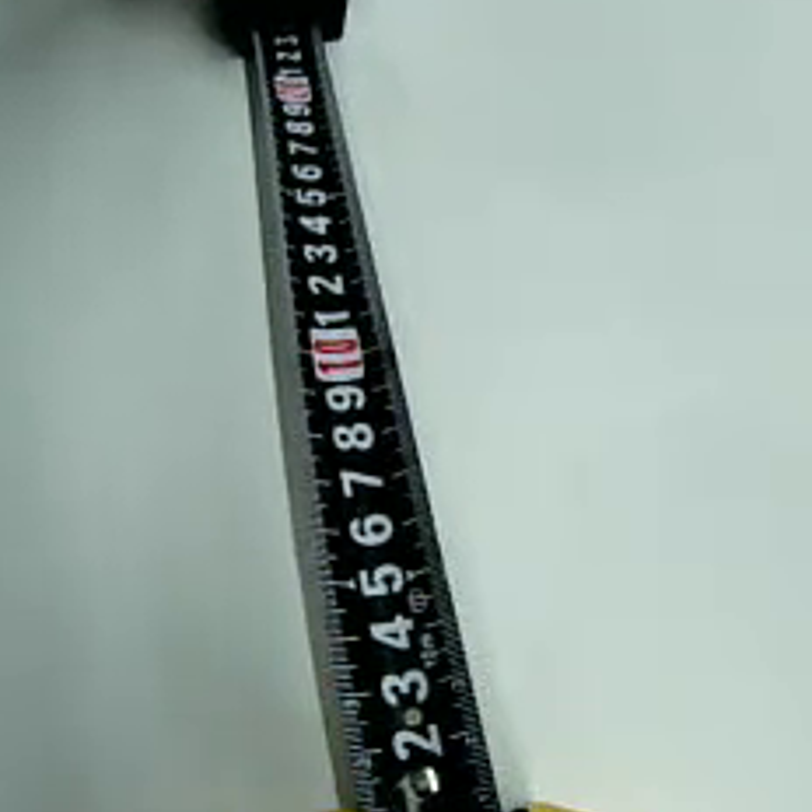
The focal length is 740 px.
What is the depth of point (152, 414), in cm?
16.3
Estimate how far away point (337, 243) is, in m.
0.174
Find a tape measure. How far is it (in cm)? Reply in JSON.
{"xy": [414, 771], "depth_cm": 11.7}
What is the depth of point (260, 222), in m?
0.186
